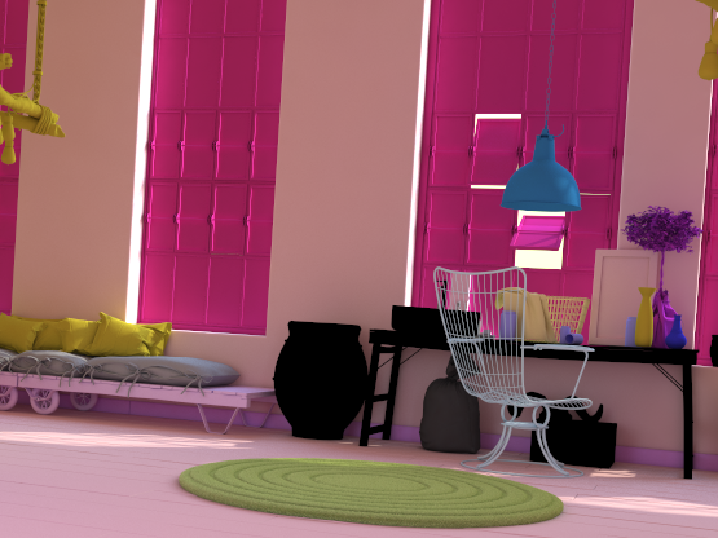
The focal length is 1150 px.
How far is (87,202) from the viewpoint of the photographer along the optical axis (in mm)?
9409

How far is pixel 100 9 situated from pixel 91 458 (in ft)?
15.0

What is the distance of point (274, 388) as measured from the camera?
27.2ft

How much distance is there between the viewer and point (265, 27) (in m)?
9.29

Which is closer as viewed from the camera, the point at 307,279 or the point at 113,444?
the point at 113,444

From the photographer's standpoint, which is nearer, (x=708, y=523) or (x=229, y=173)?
(x=708, y=523)

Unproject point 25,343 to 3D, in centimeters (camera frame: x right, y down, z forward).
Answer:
(-264, 59, 894)

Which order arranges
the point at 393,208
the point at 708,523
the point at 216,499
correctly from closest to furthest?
the point at 216,499 → the point at 708,523 → the point at 393,208

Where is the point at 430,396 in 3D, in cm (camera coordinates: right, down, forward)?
(49, 88, 793)

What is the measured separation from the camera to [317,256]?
8.81 meters

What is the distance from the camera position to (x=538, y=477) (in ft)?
22.4

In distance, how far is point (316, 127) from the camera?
888 centimetres

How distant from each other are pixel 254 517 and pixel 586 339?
4.26 m

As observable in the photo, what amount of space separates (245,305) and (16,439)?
2681 mm

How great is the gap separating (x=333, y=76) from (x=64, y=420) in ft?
10.8

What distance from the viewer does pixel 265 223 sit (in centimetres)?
918

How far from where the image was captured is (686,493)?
6.56 metres

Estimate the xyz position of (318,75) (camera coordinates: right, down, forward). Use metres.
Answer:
(-0.31, -1.48, 8.90)

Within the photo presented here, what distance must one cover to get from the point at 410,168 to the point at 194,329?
7.24ft

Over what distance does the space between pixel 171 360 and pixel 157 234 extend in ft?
4.88

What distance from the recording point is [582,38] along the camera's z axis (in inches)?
338

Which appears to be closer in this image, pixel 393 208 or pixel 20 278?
pixel 393 208

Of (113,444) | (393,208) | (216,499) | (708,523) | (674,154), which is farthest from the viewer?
(393,208)
